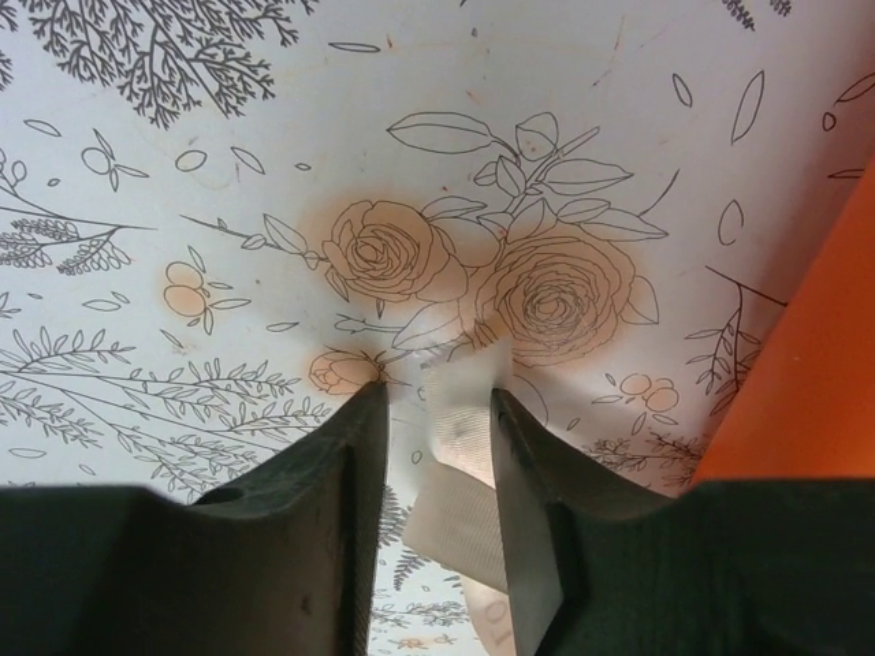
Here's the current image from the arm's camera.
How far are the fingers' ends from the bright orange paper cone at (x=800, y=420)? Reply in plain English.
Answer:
Measured at the fingertips, my distance to the bright orange paper cone at (x=800, y=420) is 8.5 cm.
